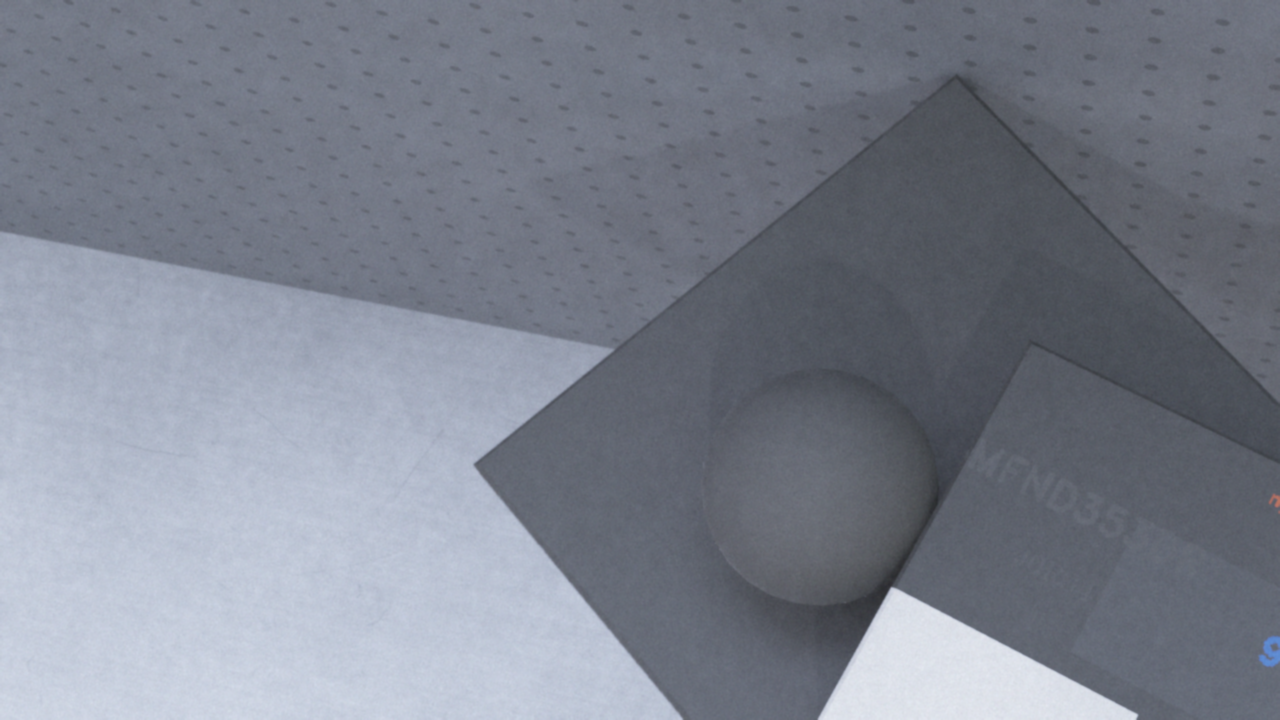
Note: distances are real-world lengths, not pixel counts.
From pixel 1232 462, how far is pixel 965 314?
63mm

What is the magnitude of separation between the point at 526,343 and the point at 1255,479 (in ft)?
1.02

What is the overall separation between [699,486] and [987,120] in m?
0.09

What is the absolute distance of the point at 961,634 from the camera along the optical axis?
1.399 feet

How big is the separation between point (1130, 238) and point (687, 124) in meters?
0.09

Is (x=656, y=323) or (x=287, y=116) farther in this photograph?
(x=287, y=116)

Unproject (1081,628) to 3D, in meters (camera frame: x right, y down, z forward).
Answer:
(0.071, 0.043, 0.424)

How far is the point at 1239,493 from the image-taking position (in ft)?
1.40

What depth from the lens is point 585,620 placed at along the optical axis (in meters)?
0.68

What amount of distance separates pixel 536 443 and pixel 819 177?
0.366 ft

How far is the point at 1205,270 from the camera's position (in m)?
0.55

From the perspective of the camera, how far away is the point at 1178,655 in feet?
1.38

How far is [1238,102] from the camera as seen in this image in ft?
1.55

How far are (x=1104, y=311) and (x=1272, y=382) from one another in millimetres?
152

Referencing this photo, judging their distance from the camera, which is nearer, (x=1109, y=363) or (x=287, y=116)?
(x=1109, y=363)

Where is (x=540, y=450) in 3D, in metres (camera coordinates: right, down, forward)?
(-0.018, 0.016, 0.475)

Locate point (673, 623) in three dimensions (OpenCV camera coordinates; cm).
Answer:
(0.6, 4.6, 46.2)

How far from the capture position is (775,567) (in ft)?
1.42

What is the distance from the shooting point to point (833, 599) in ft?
1.44

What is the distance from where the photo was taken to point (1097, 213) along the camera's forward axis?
53.8cm

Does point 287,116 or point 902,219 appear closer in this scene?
point 902,219
